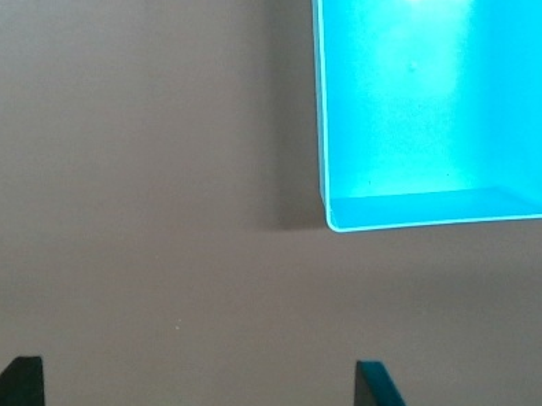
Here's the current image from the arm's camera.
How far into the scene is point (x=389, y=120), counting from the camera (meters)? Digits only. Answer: 0.627
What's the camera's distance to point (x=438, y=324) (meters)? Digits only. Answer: 0.692
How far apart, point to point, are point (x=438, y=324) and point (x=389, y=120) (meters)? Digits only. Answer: 0.269
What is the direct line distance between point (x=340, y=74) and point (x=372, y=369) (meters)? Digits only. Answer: 0.510
